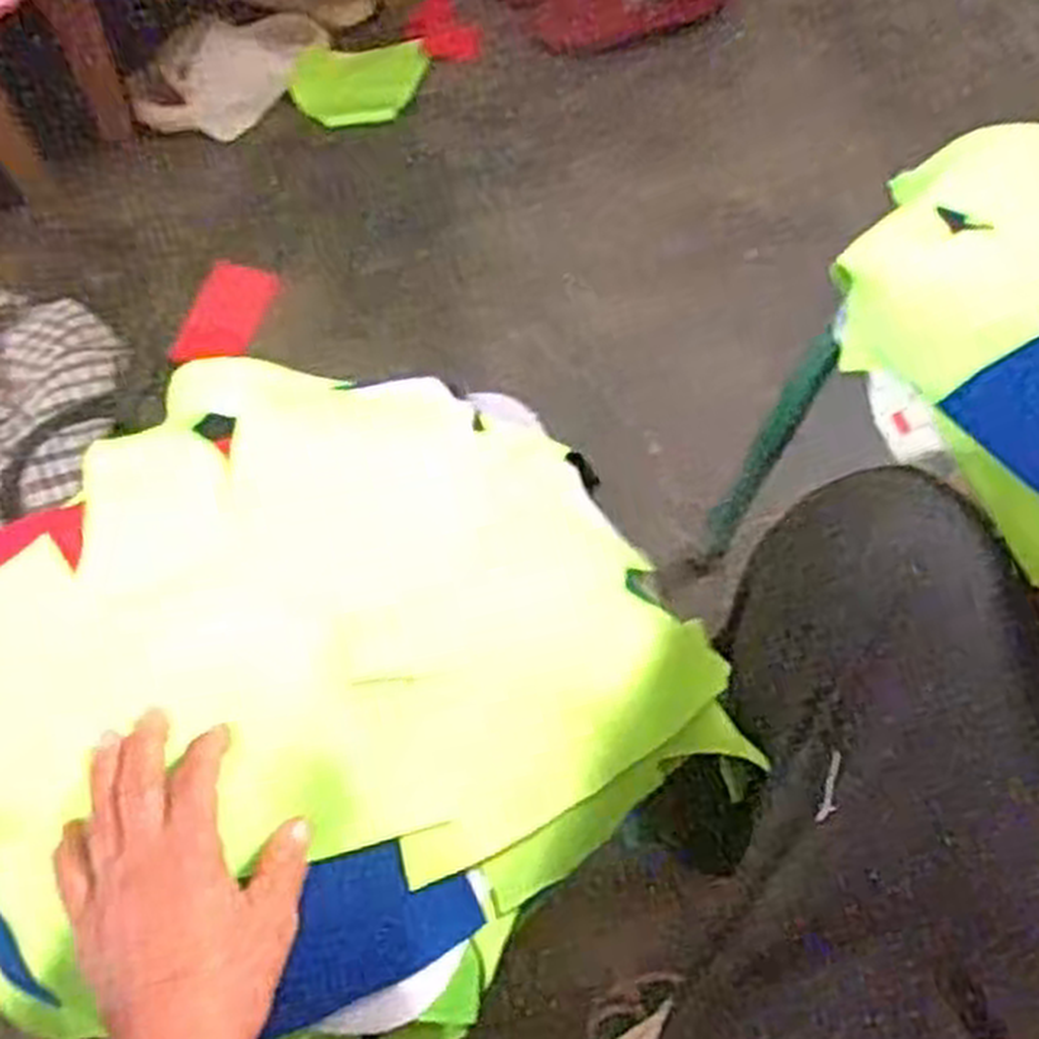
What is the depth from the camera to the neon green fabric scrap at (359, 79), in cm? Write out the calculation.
Edges: (288, 83), (426, 73)
True span across the view: about 15.1 cm
Span in pixels = sqrt((426 - 288)^2 + (83 - 73)^2) = 138 px
Focal length: about 1110 px
Distance = focal length * true span / span in pixels = 1110 * 15.1 / 138 = 121.5 cm
